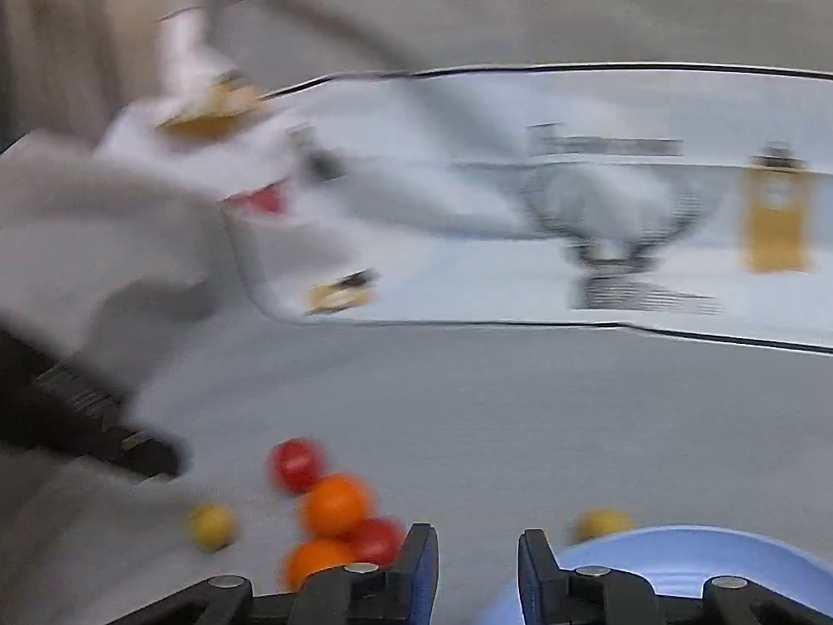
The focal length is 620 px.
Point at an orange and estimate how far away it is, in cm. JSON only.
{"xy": [335, 505], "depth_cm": 30.8}
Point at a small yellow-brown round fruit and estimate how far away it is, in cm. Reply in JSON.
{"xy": [606, 520], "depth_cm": 30.6}
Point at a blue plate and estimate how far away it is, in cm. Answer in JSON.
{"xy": [675, 557], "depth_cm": 27.9}
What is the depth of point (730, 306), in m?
0.484
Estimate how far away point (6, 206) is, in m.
0.312
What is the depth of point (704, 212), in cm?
51.8
